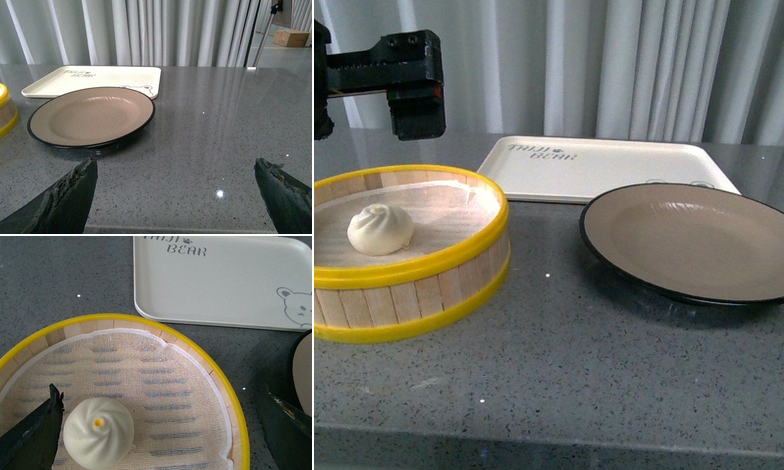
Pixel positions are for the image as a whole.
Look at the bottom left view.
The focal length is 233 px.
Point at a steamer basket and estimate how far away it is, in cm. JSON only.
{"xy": [124, 320], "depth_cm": 24.3}
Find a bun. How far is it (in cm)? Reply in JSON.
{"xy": [98, 432], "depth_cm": 17.3}
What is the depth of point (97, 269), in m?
0.376
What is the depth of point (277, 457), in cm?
8.7
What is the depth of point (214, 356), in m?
0.298
